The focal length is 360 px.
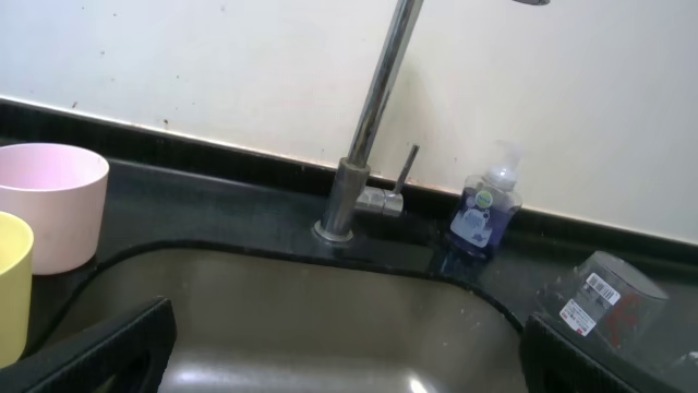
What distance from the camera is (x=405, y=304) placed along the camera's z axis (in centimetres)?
39.6

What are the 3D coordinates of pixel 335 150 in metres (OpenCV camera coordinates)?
(-0.017, -0.068, 0.493)

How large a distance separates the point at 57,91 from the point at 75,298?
0.285 m

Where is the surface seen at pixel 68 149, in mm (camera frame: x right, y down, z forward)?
(-222, -40, 282)

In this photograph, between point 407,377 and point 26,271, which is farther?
point 407,377

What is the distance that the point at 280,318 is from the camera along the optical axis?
0.352m

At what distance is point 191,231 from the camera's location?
14.26 inches

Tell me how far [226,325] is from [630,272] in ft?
1.431

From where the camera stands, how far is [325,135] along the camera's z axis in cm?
48.2

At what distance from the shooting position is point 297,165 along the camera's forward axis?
478 mm

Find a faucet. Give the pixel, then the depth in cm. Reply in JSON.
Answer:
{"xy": [365, 142], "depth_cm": 38.4}

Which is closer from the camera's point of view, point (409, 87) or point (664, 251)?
point (409, 87)

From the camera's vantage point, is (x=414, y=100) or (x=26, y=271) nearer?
(x=26, y=271)

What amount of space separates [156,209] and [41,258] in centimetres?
12.8

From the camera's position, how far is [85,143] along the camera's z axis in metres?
0.426

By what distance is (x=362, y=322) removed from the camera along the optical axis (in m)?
0.379

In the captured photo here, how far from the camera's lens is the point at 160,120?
444mm

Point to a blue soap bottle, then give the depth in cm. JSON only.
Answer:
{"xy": [486, 213], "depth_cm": 47.7}

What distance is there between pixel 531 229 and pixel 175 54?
58.0 centimetres
